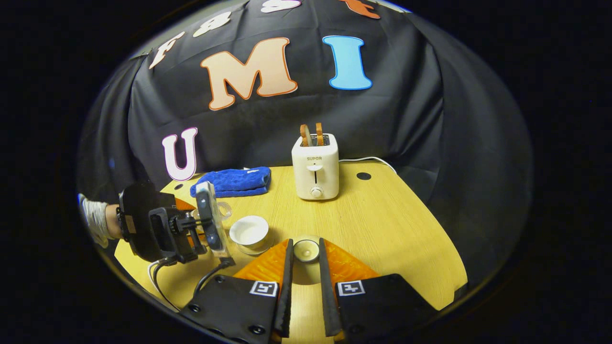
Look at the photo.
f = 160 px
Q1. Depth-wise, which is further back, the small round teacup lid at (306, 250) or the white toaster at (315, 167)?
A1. The white toaster.

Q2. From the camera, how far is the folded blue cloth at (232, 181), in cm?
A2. 54.0 cm.

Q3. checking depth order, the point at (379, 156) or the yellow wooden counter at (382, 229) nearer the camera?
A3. The yellow wooden counter at (382, 229).

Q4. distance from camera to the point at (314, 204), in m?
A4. 0.432 m.

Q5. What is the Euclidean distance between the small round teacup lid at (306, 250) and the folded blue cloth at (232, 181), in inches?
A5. 19.7 in.

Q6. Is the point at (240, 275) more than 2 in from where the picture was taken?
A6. Yes.

